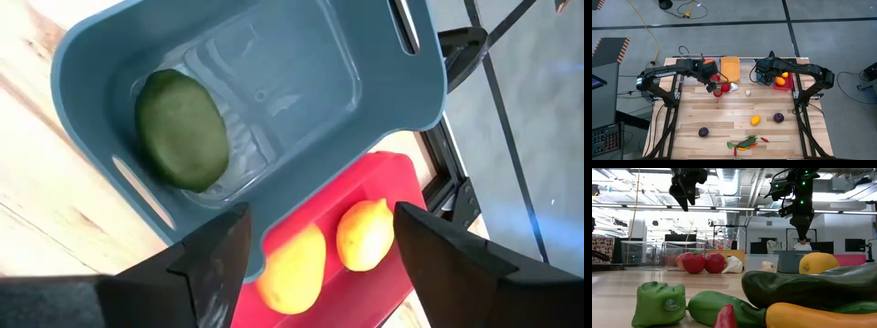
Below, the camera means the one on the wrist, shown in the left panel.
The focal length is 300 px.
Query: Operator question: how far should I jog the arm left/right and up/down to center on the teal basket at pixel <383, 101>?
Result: right by 6.1 cm, up by 1.9 cm
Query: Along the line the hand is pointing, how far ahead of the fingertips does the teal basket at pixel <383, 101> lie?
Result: 15.2 cm
